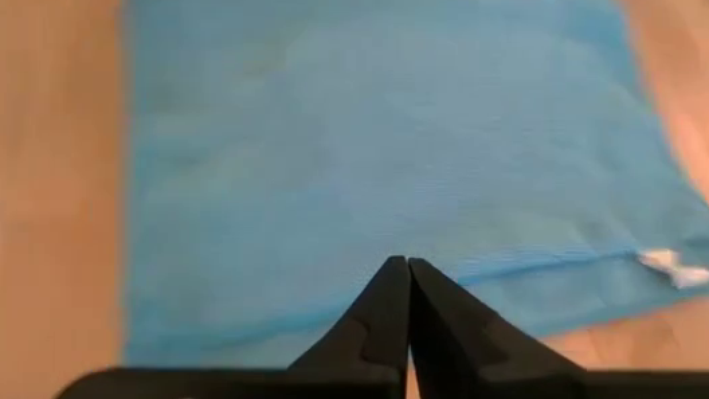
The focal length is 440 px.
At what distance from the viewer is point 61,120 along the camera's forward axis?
189 mm

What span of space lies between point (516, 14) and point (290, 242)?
0.213 metres

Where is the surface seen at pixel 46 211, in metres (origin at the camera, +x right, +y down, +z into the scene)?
(-0.119, 0.005, 0.172)

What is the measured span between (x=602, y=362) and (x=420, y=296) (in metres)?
0.158

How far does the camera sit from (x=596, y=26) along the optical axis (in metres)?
0.292

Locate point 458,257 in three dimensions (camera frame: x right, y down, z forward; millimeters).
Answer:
(48, 27, 199)

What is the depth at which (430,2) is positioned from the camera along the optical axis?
0.267 metres

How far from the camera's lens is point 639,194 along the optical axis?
0.781 feet

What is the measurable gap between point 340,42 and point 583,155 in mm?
150

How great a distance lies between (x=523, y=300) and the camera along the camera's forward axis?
197 millimetres

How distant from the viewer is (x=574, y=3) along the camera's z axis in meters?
0.297

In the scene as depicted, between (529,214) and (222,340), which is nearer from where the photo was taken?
(222,340)

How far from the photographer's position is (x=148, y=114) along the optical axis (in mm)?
198

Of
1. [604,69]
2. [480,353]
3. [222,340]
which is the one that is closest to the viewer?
[480,353]

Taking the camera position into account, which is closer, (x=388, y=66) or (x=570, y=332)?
(x=570, y=332)

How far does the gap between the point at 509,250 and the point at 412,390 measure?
0.266 ft

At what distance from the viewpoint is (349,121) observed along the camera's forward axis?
21.8 centimetres

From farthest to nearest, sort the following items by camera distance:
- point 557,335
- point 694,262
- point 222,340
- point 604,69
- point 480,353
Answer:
point 604,69, point 694,262, point 557,335, point 222,340, point 480,353

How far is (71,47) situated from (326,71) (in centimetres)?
11.8

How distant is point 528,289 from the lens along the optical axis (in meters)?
0.199

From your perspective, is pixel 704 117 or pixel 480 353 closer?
pixel 480 353

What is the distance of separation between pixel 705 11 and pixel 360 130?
314 millimetres

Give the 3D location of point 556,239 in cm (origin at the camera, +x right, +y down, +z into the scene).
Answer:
(10.2, 2.0, 21.4)
